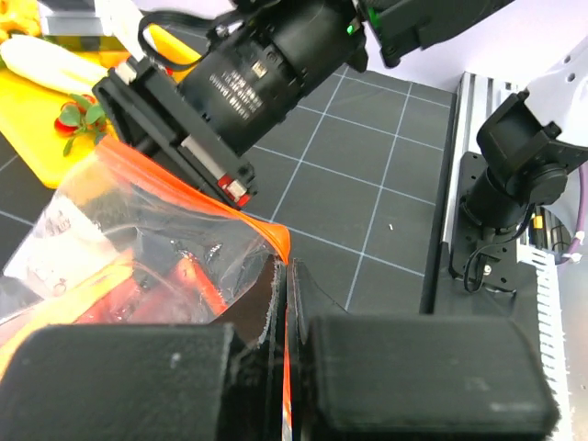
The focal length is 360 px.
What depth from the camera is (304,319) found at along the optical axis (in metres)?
0.080

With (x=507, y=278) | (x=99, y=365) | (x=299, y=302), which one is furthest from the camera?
(x=507, y=278)

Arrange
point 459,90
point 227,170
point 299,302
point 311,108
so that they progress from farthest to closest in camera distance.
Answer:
point 459,90 > point 311,108 > point 227,170 > point 299,302

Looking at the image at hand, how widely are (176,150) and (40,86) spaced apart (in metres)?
0.452

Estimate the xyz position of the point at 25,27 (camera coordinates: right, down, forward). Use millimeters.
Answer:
(-376, -273, 499)

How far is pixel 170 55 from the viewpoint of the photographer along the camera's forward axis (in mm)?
496

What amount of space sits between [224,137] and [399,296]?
25.6cm

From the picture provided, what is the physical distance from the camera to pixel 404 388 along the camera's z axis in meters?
0.030

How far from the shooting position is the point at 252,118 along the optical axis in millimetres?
202

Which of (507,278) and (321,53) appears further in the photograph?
(507,278)

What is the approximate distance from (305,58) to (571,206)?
1.461 ft

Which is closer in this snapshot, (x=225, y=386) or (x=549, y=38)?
(x=225, y=386)

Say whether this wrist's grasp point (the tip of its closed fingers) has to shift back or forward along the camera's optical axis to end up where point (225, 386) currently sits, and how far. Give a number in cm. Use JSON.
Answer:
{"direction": "back", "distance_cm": 11.5}

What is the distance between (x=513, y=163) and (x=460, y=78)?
0.370 metres

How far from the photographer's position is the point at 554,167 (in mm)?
310

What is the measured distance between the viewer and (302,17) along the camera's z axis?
19.1 cm

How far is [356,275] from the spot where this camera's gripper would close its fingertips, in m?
0.245

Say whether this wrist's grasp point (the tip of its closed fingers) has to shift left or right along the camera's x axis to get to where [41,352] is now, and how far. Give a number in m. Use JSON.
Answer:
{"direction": "left", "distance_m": 0.020}

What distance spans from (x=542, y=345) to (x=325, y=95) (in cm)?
42.3

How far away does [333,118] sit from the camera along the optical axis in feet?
1.713

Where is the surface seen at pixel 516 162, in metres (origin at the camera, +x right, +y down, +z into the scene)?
(0.198, -0.054, 0.319)

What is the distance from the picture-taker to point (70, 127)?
44.6cm

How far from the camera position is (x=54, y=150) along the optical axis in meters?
0.440

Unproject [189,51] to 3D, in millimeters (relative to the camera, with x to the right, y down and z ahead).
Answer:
(-141, -228, 479)

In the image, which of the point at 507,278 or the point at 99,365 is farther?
the point at 507,278

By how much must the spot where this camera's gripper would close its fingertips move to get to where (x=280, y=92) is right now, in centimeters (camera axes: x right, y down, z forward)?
(-0.5, -9.1, 5.2)

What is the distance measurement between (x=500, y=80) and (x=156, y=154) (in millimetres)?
625
